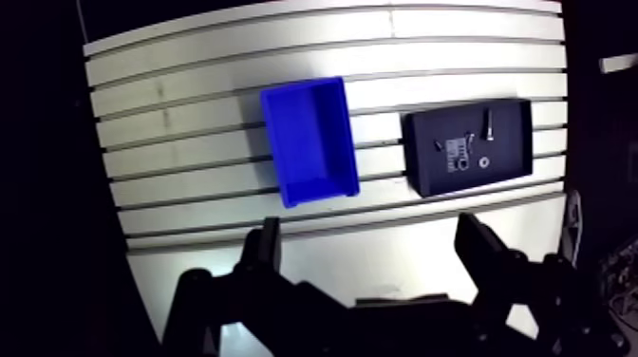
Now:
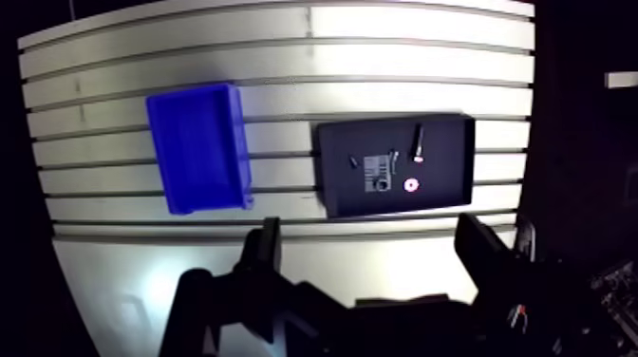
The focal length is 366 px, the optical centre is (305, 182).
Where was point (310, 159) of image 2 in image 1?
[401, 147]
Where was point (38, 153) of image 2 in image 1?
[109, 164]
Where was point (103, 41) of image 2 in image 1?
[190, 43]
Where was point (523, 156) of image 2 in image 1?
[564, 130]
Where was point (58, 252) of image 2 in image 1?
[132, 267]
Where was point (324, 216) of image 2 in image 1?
[415, 198]
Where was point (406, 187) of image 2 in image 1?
[481, 164]
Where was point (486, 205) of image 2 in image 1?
[543, 174]
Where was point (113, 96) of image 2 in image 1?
[202, 98]
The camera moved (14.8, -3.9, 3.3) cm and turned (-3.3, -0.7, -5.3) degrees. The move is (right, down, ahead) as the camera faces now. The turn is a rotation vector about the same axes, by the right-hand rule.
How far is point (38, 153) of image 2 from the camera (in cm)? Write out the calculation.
Match in image 1: (109, 164)
Lens distortion: too large to triangulate
Depth by eye ~ 48.6 cm
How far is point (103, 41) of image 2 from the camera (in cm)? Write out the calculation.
Match in image 1: (190, 43)
Lens distortion: too large to triangulate
Depth by eye ~ 43.2 cm
